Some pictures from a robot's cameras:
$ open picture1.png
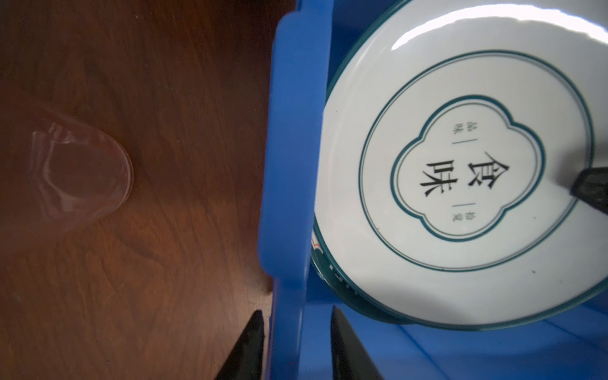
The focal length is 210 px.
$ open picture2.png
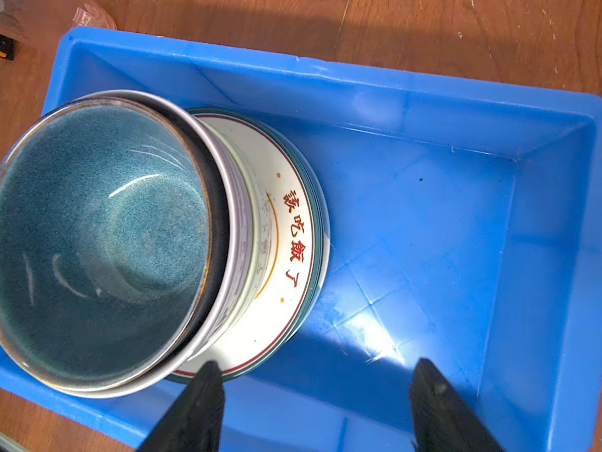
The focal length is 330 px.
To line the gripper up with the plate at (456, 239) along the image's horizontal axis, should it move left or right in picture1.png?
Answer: right
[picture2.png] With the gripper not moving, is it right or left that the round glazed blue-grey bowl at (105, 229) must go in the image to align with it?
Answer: right
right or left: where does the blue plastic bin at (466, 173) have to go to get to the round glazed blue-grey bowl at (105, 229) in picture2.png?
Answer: left
